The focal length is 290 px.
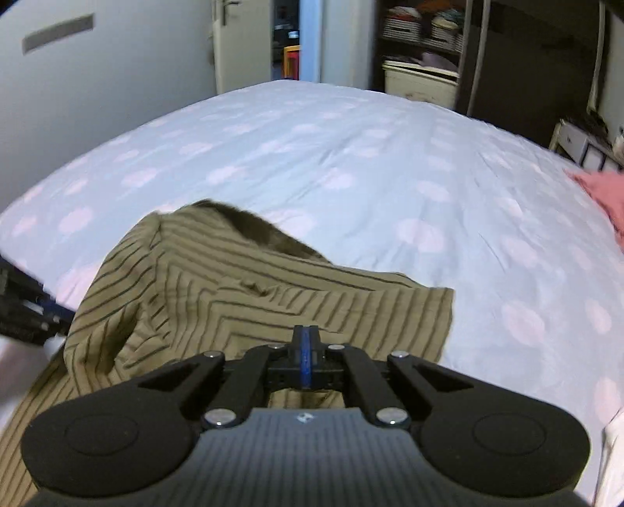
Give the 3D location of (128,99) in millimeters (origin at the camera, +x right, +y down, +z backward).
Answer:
(-1032, -933, -1238)

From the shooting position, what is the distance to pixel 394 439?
0.156 ft

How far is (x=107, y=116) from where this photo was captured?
1174mm

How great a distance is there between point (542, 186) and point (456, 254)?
509 millimetres

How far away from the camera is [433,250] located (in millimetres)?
357

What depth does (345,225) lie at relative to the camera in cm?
38.6

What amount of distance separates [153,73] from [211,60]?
0.477 meters

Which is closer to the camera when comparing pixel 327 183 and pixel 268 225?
pixel 268 225

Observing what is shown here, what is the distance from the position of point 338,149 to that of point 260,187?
22.0 centimetres

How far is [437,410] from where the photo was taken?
0.055m

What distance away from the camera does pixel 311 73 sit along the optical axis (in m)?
2.971

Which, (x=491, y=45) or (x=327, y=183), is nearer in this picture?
(x=327, y=183)

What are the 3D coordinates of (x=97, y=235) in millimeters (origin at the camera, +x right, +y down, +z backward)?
(-321, -41, -358)

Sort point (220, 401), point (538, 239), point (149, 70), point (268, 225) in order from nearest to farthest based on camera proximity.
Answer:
point (220, 401) → point (268, 225) → point (538, 239) → point (149, 70)

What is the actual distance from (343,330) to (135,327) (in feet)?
0.592

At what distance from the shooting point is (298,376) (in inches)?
3.59

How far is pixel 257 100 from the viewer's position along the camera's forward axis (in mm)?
930
